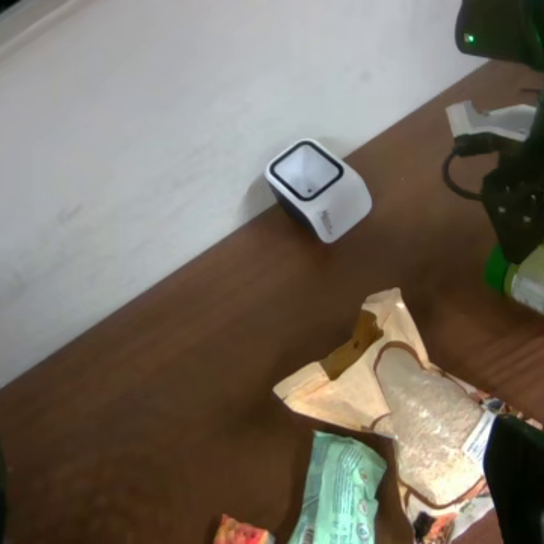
### For the pale green packet at (x=345, y=473) to stay on its side of the gripper but get farther away, must it move left or right in the camera's view?
Right

### If only the gripper can be moved, which way, right or left, should it go in the camera image to line up with the pale green packet at (x=345, y=473)?
Right

